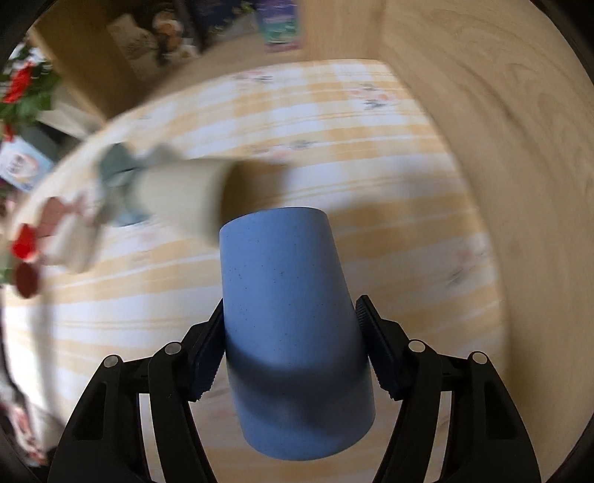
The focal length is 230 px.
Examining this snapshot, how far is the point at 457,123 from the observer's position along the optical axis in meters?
0.18

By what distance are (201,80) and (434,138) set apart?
41.7 cm

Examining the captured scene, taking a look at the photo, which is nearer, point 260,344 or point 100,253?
point 260,344

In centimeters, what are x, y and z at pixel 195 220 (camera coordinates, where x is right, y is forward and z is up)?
(-7.0, 15.3, 1.9)

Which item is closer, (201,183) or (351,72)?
(201,183)

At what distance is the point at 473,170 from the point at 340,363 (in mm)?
249

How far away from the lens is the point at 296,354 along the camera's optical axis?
7.4cm

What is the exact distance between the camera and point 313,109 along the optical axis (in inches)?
9.68

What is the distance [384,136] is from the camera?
0.23m

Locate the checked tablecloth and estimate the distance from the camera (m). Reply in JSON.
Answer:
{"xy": [371, 156], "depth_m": 0.218}

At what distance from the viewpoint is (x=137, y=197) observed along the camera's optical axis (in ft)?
0.56

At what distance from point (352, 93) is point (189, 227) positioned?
265 mm

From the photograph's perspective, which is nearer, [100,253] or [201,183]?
[201,183]

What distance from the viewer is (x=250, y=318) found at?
8.3 cm

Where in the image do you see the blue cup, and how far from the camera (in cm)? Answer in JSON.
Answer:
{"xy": [291, 320], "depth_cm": 7.8}

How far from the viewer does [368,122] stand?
0.23 metres

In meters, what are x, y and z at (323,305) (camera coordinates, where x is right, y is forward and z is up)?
(0.011, 0.082, -0.022)

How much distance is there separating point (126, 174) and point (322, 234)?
19.4 centimetres

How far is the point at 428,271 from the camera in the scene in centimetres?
18.0
